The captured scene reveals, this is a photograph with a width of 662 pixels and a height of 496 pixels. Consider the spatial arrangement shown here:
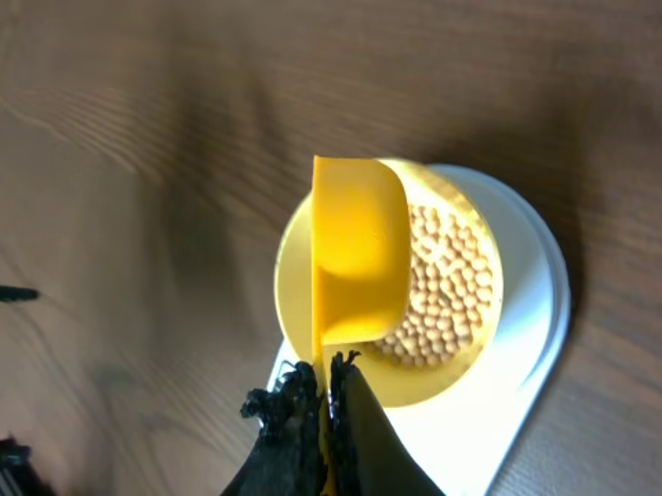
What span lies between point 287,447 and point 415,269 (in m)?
0.181

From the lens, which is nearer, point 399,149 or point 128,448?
point 399,149

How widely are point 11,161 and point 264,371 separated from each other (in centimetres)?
55.1

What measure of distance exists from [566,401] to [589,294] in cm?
5.8

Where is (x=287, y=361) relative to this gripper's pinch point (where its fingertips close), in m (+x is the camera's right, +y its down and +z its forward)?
(-0.026, 0.045, 0.218)

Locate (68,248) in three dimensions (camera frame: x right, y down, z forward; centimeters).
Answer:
(-31.7, 0.1, 52.4)

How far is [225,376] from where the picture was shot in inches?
14.55

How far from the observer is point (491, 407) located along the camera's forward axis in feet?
0.761

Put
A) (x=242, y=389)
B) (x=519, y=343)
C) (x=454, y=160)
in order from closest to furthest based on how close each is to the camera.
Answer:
(x=519, y=343), (x=454, y=160), (x=242, y=389)

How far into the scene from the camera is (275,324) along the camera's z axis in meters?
0.348

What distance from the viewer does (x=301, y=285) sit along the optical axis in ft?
0.834

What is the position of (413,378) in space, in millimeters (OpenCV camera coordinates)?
(41, 66, 229)

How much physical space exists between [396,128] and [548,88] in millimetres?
94

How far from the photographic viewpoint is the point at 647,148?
0.766 feet

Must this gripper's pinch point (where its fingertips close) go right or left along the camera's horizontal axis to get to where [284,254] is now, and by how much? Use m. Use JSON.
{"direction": "left", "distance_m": 0.021}

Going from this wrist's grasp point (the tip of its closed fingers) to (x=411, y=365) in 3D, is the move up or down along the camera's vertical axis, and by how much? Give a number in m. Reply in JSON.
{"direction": "down", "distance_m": 0.028}

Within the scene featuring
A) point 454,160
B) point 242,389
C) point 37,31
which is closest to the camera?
point 454,160

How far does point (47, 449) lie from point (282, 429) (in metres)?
0.581

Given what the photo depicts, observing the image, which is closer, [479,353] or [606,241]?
[479,353]

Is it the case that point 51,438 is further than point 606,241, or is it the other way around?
point 51,438

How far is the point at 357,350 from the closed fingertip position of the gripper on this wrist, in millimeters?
160

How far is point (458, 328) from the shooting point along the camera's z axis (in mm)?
229

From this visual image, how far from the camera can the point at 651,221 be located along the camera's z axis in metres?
0.230

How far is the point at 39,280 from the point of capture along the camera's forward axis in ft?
1.824

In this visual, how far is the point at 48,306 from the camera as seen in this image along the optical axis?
536 mm

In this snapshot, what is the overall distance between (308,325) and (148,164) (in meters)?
0.303

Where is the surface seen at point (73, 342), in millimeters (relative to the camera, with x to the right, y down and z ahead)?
(-295, 108, 498)
